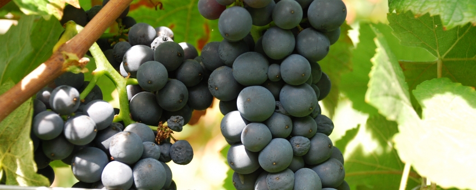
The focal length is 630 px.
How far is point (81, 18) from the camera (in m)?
0.280
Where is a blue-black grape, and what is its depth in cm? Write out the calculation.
Position in the image: (255, 104)
Opposite edges: (238, 98), (273, 109)
Size in pixels = √((273 − 238)² + (109 − 98)²) = 37 px
Actual size ≈ 1.5 cm
Depth = focal length × actual size / size in pixels = 630 × 1.5 / 37 = 25.5 cm
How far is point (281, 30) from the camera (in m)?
0.257
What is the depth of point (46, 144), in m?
0.240
